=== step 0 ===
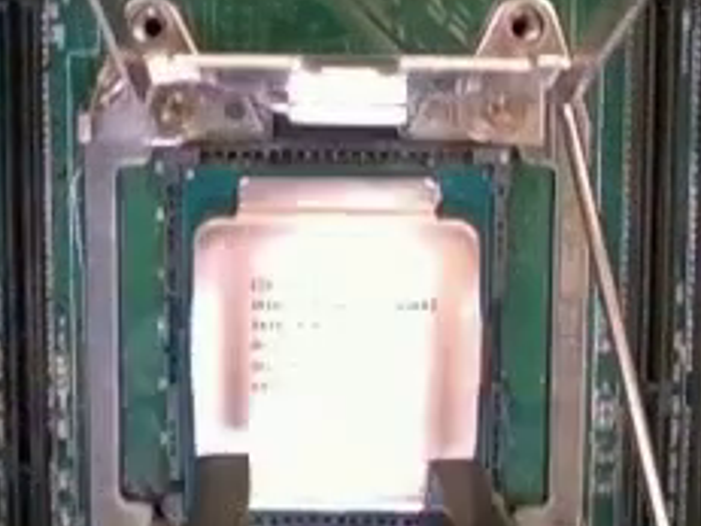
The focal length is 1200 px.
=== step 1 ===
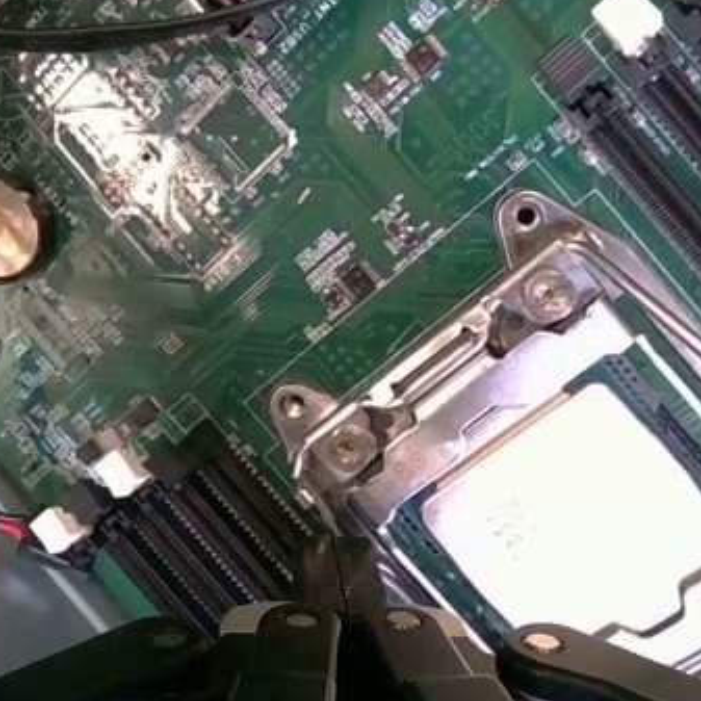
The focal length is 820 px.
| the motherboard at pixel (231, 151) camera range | 15.6 centimetres |
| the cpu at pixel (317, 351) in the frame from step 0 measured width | 4.3 centimetres |
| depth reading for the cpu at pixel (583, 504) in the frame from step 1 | 14.6 centimetres |
